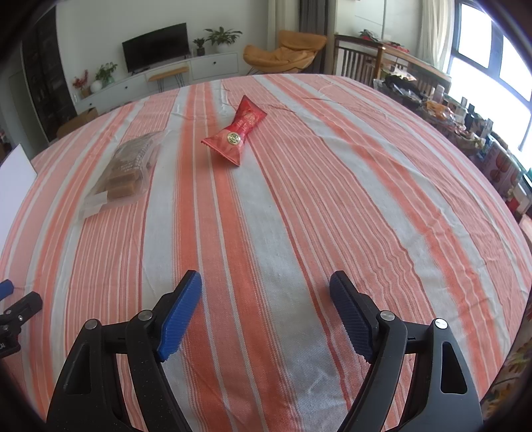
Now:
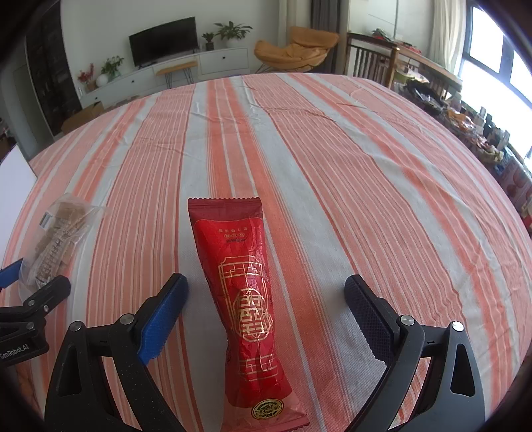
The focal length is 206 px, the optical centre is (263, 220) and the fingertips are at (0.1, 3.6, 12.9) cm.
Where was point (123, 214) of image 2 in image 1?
[115, 205]
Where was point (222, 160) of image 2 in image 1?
[190, 149]
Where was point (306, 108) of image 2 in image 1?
[270, 103]
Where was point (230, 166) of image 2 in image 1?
[195, 155]
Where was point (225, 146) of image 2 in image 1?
[194, 138]
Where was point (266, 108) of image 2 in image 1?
[234, 106]
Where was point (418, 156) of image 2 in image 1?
[375, 136]
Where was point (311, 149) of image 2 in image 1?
[266, 136]
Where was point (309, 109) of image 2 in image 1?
[273, 104]
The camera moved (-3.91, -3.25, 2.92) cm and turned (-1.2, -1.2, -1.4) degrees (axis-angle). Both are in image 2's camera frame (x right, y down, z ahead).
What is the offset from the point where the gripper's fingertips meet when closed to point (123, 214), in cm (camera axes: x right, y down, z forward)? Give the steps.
In image 1: (115, 205)
Lens distortion: too large to triangulate
Depth ≈ 15.2 cm
Right of the camera ≈ -12.4 cm
Down from the camera ≈ -0.5 cm
From the fingertips = (right, down, depth) − fingertips = (-12.4, -0.5, 15.2) − (0.1, 3.6, 12.9) = (-12.5, -4.1, 2.3) cm
Would the fingertips close on that exact spot? no
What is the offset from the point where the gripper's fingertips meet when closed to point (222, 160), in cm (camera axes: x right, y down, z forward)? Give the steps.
In image 1: (190, 149)
Lens distortion: too large to triangulate
Depth ≈ 18.8 cm
Right of the camera ≈ -3.9 cm
Down from the camera ≈ -5.7 cm
From the fingertips = (right, down, depth) − fingertips = (-3.9, -5.7, 18.8) − (0.1, 3.6, 12.9) = (-4.0, -9.3, 5.9) cm
Would the fingertips close on that exact spot? no
